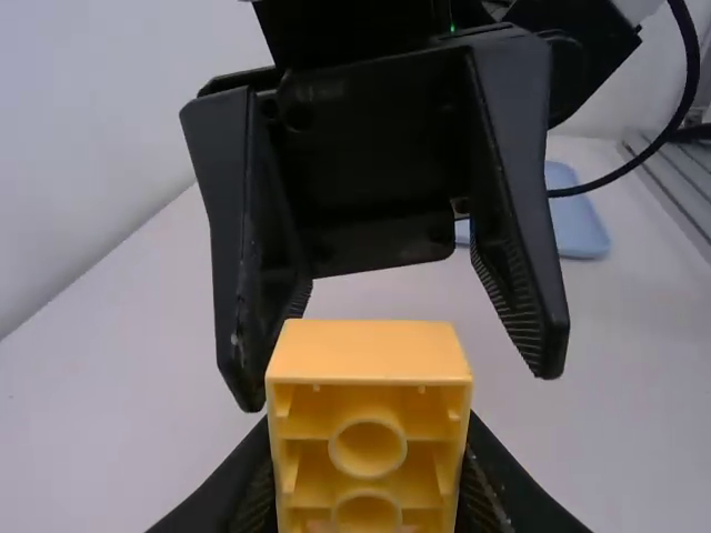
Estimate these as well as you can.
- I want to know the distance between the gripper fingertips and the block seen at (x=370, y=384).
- 33 millimetres.
